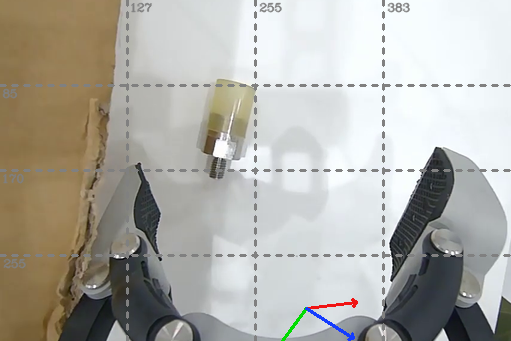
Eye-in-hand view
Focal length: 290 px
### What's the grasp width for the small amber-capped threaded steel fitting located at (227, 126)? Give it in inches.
0.9 inches

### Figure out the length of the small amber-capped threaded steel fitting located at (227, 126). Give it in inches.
2.4 inches

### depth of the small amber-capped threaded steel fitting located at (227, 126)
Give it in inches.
6.9 inches

